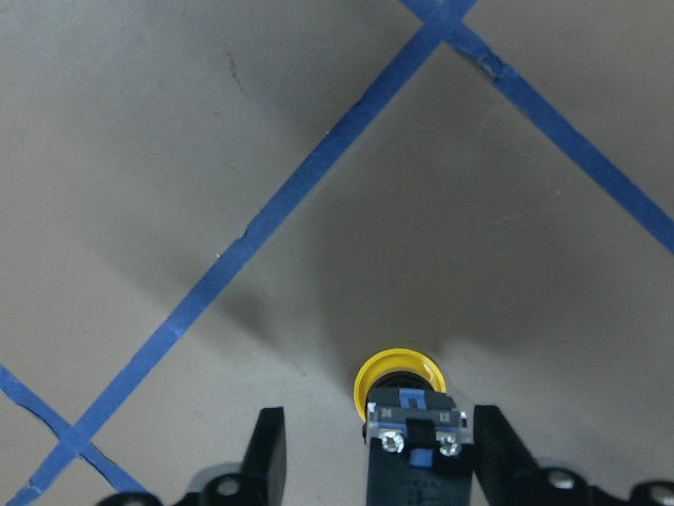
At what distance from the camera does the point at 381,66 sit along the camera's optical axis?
0.197 meters

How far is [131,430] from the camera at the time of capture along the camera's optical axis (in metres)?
0.219

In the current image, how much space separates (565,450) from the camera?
0.699 feet

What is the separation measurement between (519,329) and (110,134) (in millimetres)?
192

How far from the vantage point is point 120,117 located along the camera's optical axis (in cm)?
20.3

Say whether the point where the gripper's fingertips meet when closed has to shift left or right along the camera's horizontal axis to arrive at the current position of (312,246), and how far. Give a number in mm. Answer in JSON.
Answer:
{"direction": "left", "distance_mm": 24}

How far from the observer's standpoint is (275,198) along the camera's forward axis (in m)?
0.205

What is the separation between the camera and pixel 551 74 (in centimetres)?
19.5

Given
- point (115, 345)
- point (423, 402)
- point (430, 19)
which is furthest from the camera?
point (115, 345)

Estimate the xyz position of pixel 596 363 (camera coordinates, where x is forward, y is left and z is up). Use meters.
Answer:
(0.208, -0.109, -0.047)

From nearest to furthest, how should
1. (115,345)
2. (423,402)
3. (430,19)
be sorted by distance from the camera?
(423,402), (430,19), (115,345)

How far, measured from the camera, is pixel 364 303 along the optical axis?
0.208 meters

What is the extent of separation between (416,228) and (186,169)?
0.326 ft

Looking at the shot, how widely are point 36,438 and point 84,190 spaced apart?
0.381 ft

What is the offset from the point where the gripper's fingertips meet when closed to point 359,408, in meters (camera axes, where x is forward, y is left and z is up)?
(0.047, 0.004, -0.008)

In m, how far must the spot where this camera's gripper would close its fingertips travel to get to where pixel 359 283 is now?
0.065

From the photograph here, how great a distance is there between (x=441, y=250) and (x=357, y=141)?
57 millimetres

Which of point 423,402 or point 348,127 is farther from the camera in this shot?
point 348,127

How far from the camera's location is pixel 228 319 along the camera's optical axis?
21.2 centimetres

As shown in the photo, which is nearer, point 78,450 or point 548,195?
point 548,195

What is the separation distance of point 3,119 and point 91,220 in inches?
2.19

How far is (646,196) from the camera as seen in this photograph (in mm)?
199

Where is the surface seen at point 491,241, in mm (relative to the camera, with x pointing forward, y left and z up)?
(203, -62, 4)

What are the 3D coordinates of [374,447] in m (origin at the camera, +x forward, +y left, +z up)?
(0.146, -0.010, -0.059)

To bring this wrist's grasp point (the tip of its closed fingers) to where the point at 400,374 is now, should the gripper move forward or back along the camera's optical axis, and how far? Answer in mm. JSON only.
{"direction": "forward", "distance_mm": 35}

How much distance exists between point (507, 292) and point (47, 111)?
20.8 cm
